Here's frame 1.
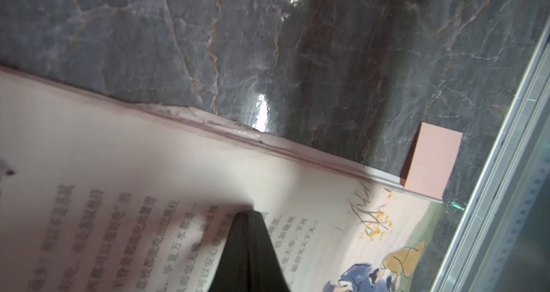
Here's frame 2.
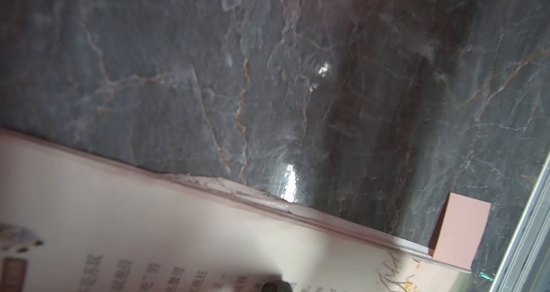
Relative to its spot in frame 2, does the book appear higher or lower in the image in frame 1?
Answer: higher
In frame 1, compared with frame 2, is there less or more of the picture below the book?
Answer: more
